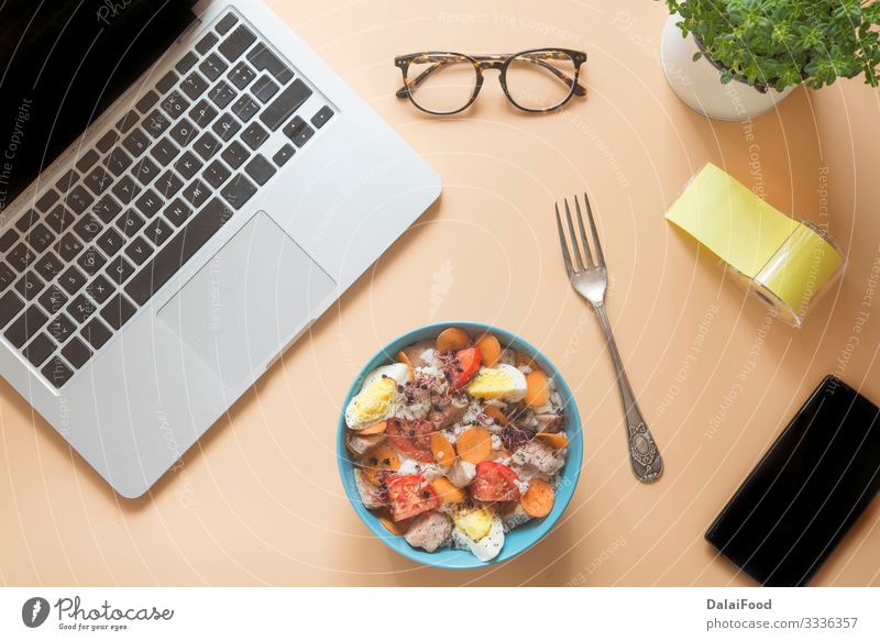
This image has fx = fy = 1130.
Input: the laptop key at pixel x=178, y=251 further than 40 centimeters from cam
Reply YES or NO.
Output: YES
Input: the eyeglasses further than 110 centimeters from cam
Reply YES or NO.
Output: NO
Input: the silver fork further than 30 centimeters from cam
Reply YES or NO.
Output: YES
Input: the blue bowl further than 30 centimeters from cam
Reply YES or NO.
Output: YES
Input: the white ceramic pot further than 30 centimeters from cam
Reply YES or NO.
Output: YES
